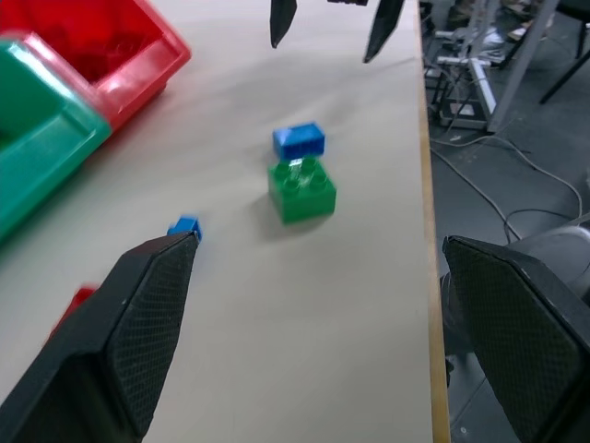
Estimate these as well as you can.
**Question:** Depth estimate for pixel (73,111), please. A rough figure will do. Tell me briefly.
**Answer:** 222 mm.

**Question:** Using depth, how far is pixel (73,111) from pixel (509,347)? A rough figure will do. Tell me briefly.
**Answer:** ~253 mm

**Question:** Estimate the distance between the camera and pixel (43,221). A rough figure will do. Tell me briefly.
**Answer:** 211 mm.

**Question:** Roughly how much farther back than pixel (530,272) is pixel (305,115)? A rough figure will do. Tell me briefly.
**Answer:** by 211 mm

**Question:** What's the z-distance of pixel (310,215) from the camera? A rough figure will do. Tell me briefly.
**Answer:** Looks like 207 mm.

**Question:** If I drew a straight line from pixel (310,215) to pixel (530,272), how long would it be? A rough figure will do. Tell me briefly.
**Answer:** Around 142 mm.

